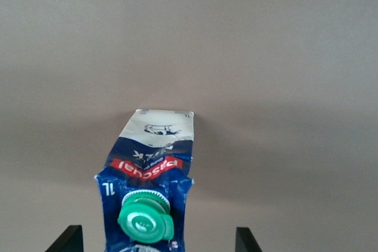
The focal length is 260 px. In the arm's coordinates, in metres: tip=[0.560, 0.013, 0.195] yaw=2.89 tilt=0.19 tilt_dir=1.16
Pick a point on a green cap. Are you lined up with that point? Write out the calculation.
Green cap: at (144, 222)
Spot straight below the gripper: (161, 233)
Gap right in the picture ~ -0.010 m
Gap up in the picture ~ 0.012 m
Picture right, in the arm's axes = (cos(yaw), sin(yaw)) = (cos(2.89), sin(2.89)) = (-0.969, 0.249)
Picture up, in the arm's axes = (-sin(yaw), cos(yaw)) = (-0.249, -0.969)
Move = gap right * picture right + gap up * picture up = -0.010 * (-0.969, 0.249) + 0.012 * (-0.249, -0.969) = (0.007, -0.014) m
Goal = tip + move = (0.560, 0.013) + (0.007, -0.014) = (0.567, -0.001) m
Distance to move = sqrt(0.007**2 + (-0.014)**2) = 0.016 m
Lined up (within 0.02 m)? 0.016 < 0.02, so yes
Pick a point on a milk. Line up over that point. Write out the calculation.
Milk: at (149, 179)
Spot straight below the gripper: (161, 233)
Gap right in the picture ~ -0.009 m
Gap up in the picture ~ 0.029 m
Picture right, in the arm's axes = (cos(yaw), sin(yaw)) = (cos(2.89), sin(2.89)) = (-0.969, 0.249)
Picture up, in the arm's axes = (-sin(yaw), cos(yaw)) = (-0.249, -0.969)
Move = gap right * picture right + gap up * picture up = -0.009 * (-0.969, 0.249) + 0.029 * (-0.249, -0.969) = (0.001, -0.030) m
Goal = tip + move = (0.560, 0.013) + (0.001, -0.030) = (0.561, -0.017) m
Distance to move = sqrt(0.001**2 + (-0.030)**2) = 0.030 m
Lined up before the move (within 0.02 m)? 0.030 >= 0.02, so no
